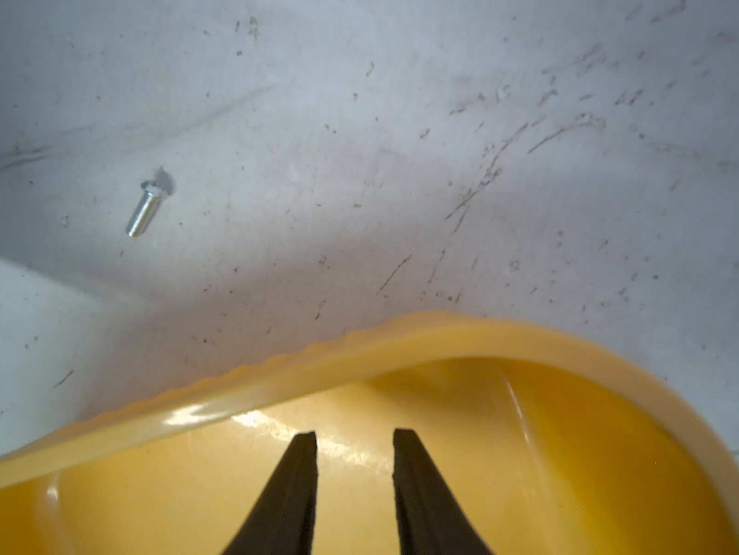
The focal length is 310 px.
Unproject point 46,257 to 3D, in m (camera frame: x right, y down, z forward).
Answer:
(-0.143, -0.008, 0.128)

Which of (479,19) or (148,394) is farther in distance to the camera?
(148,394)

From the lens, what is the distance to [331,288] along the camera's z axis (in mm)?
125

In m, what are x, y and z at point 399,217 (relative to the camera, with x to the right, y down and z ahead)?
(0.011, -0.022, 0.121)

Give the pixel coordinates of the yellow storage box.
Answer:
[346, 355]

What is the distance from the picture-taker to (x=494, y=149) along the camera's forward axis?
0.117 m

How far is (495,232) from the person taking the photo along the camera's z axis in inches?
4.73

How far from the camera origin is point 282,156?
0.393 feet

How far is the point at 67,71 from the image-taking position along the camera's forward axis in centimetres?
12.0

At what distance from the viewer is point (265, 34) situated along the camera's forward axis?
0.116 meters

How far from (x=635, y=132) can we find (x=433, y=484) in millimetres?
128

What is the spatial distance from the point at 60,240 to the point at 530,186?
0.195m

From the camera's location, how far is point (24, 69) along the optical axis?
0.121 metres

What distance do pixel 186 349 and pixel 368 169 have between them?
104 millimetres

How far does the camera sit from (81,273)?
0.128m

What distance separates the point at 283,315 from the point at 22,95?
0.141 meters
